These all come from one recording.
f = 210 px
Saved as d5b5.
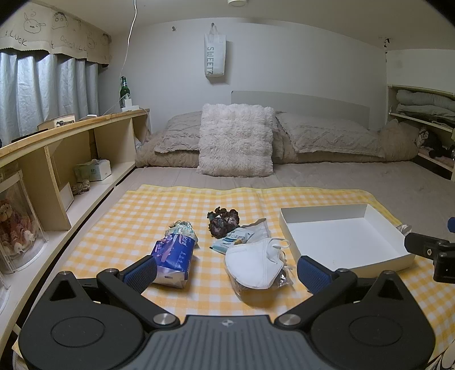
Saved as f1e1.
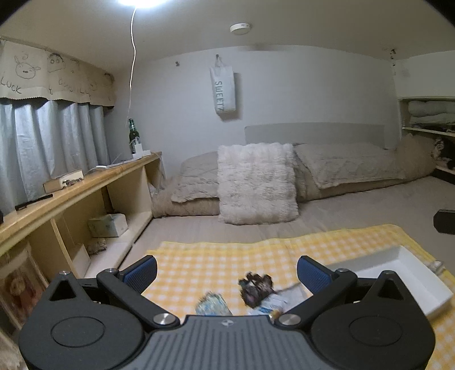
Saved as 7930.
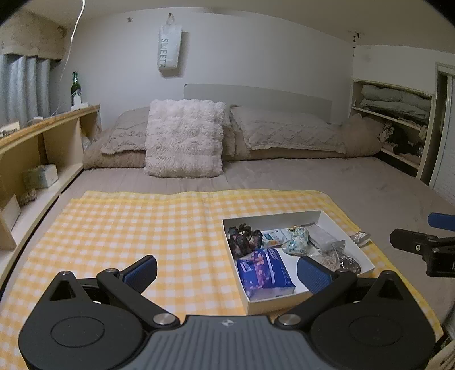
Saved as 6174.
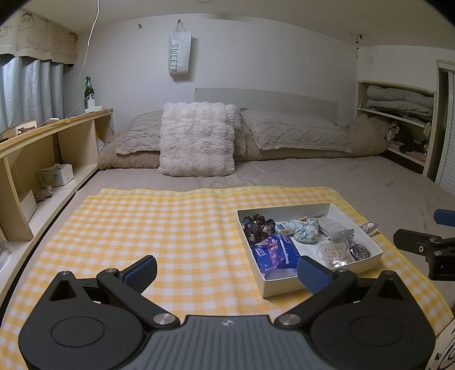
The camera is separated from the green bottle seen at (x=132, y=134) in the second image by 1204 millimetres.
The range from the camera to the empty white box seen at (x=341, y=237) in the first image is 518 millimetres.
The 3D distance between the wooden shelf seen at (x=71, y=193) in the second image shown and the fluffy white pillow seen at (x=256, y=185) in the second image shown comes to 705 millimetres.
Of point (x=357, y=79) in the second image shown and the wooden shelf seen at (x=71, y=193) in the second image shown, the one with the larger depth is point (x=357, y=79) in the second image shown.
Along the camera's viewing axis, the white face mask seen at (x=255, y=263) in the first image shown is 384 millimetres out.
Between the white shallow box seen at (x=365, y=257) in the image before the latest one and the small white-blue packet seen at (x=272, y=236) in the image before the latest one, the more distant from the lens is the small white-blue packet.
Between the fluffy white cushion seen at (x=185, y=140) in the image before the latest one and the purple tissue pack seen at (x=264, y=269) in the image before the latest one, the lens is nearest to the purple tissue pack.
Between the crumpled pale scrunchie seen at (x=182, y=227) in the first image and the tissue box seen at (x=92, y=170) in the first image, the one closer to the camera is the crumpled pale scrunchie.
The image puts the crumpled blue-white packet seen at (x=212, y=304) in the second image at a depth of 441 millimetres.
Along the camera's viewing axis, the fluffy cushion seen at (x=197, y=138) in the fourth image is 910 millimetres out.
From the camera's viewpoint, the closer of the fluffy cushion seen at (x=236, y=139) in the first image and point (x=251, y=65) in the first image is the fluffy cushion seen at (x=236, y=139) in the first image.
